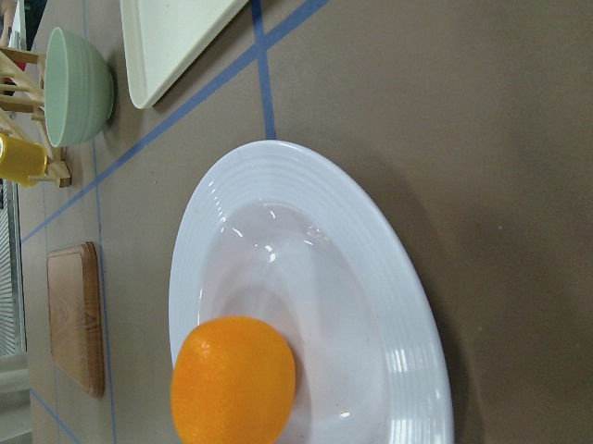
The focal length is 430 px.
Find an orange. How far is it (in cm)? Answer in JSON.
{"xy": [233, 374], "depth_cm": 20.9}
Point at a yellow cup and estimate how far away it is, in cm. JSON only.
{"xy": [23, 159], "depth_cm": 67.3}
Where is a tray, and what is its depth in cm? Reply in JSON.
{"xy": [168, 34], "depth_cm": 37.7}
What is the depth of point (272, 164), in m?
0.212
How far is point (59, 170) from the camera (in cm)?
70.0
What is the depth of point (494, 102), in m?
0.160
